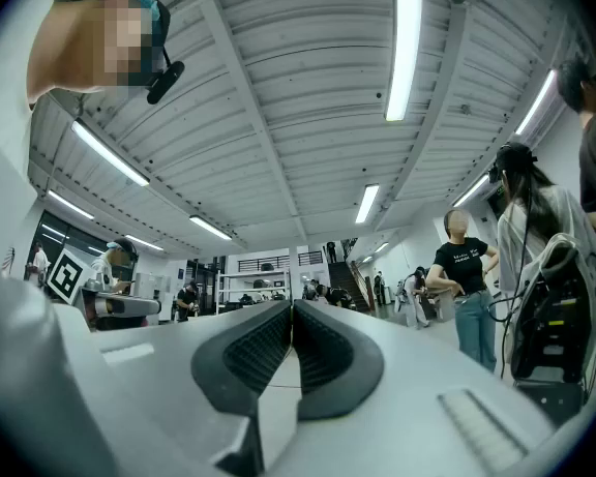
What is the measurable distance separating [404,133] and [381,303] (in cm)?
552.4

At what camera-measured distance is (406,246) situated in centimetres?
427.2

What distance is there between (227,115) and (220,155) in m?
0.579

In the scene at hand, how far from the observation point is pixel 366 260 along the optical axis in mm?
6011

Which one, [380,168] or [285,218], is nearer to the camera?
[380,168]

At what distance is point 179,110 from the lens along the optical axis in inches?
41.69

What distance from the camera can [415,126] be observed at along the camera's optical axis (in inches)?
57.15

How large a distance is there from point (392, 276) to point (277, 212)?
472.6 centimetres

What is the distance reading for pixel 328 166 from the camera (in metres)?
2.118

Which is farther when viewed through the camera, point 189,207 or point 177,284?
point 177,284

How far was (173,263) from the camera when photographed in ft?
17.582

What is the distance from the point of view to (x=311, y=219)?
3658mm

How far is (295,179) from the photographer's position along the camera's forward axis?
233.2 centimetres

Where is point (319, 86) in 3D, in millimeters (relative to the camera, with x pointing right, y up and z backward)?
(205, 1432, -1089)

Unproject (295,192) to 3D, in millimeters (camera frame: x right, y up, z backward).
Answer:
(-45, 795, -2649)

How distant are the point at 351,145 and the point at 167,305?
736.6 cm

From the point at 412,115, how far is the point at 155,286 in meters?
7.928

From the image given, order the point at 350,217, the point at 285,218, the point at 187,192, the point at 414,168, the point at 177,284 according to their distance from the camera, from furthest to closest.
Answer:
the point at 177,284 > the point at 350,217 > the point at 285,218 > the point at 187,192 > the point at 414,168

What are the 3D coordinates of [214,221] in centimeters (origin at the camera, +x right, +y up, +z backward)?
(-189.7, 35.8, -329.4)

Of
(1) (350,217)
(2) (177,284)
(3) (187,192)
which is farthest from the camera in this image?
(2) (177,284)

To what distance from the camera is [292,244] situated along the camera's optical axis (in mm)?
4597

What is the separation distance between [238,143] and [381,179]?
2.349m

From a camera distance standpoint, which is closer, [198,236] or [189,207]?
[189,207]
